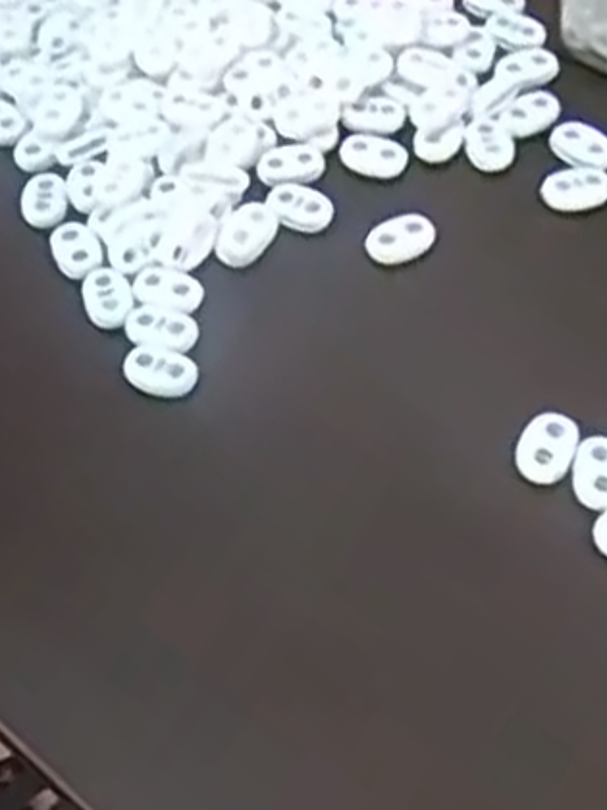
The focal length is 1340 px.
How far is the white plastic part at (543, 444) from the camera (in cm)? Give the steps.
Endpoints: (546, 412), (546, 486)
Real span: about 2.1 cm
Span in the image = 486 - 412 = 74 px
Depth = focal length * real span / span in the image = 1340 * 2.1 / 74 = 38.0 cm
